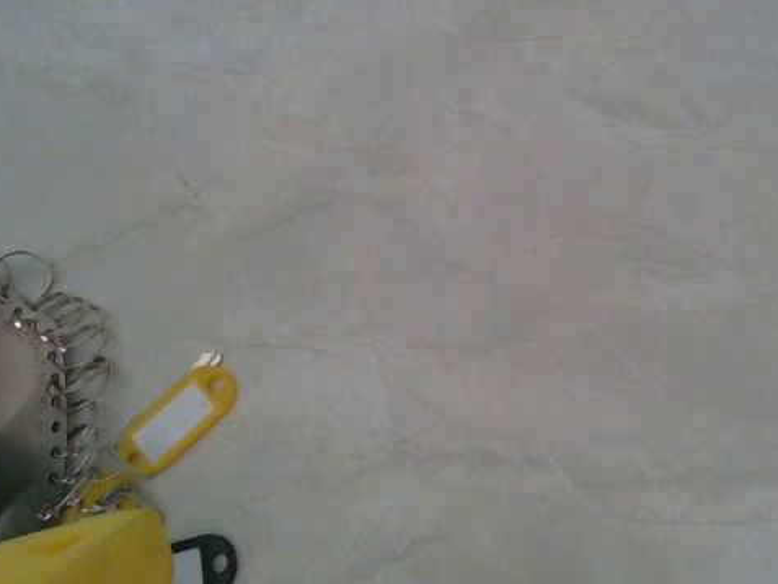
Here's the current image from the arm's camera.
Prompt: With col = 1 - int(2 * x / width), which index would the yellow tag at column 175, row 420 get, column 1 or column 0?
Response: column 1

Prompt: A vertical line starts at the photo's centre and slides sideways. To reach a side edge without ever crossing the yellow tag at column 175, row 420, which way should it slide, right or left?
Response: right

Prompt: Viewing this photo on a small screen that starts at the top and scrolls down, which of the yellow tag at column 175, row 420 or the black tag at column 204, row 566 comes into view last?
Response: the black tag

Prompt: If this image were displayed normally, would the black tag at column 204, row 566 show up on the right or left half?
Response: left

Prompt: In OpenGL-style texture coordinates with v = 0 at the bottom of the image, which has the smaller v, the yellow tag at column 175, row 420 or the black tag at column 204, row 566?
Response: the black tag

